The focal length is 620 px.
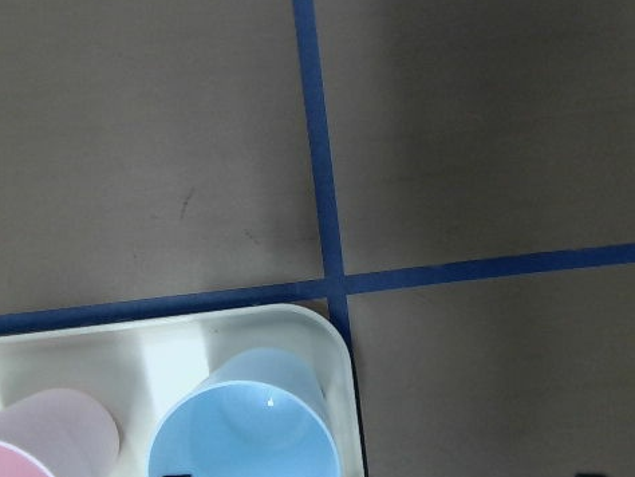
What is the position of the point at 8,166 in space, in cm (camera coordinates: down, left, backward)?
(-3.5, 15.2, -31.5)

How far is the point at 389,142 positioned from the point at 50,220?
0.174 m

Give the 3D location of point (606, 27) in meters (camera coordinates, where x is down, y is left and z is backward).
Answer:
(-0.102, -0.139, -0.298)

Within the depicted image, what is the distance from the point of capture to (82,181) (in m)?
0.314

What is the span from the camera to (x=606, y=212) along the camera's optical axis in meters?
0.308

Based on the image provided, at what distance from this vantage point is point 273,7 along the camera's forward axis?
0.303 meters

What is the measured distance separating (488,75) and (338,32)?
0.248 ft

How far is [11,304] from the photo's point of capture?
32.2 centimetres

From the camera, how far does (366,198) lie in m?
0.311

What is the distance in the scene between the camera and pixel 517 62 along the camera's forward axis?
30.1 cm

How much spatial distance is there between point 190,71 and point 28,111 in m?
0.082

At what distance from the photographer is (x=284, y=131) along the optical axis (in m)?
0.309

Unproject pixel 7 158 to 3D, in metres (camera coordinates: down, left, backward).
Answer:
(-0.039, 0.153, -0.314)

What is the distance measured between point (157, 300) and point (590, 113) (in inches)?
9.27

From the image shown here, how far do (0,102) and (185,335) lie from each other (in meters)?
0.145

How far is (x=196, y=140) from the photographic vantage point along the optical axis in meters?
0.310

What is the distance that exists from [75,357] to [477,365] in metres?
0.207

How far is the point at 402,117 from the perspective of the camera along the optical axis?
1.004 ft
